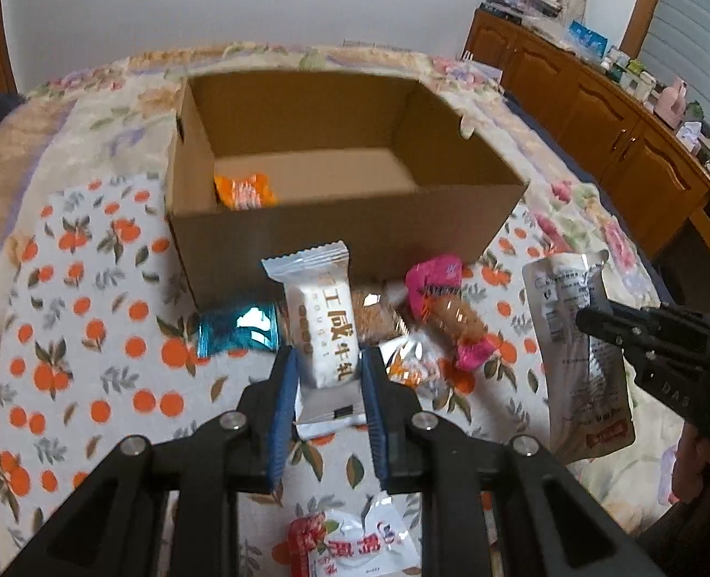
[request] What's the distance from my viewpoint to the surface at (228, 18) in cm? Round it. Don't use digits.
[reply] one hundred ten centimetres
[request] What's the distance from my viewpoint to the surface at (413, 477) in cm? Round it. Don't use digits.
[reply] seven centimetres
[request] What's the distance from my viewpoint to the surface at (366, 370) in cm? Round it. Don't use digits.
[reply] eleven centimetres
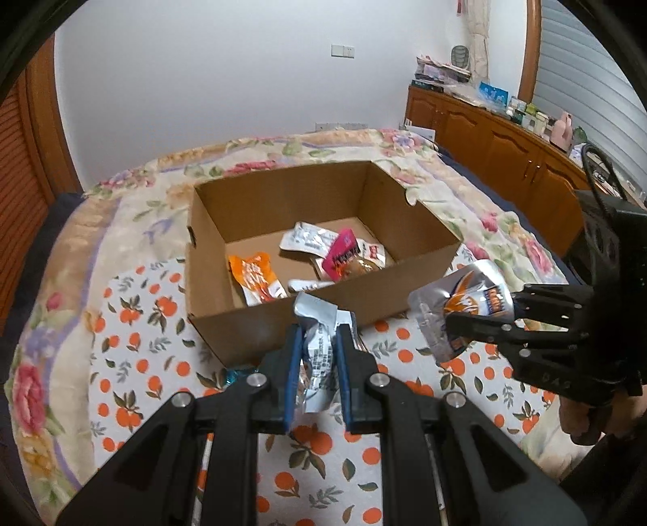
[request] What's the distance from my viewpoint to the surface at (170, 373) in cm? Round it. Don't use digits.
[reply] twenty-six centimetres
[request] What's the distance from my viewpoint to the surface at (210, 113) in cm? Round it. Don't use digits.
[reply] one hundred twenty-five centimetres
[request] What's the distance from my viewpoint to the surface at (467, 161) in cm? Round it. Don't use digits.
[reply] one hundred thirty centimetres
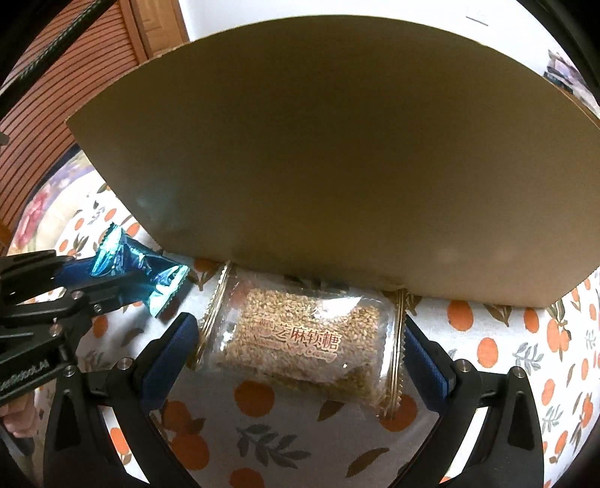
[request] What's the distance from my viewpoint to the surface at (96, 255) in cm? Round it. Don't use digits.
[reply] ten centimetres
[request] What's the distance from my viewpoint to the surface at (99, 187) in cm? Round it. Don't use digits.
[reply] twenty-five centimetres
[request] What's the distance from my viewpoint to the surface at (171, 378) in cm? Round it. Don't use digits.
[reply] eight centimetres
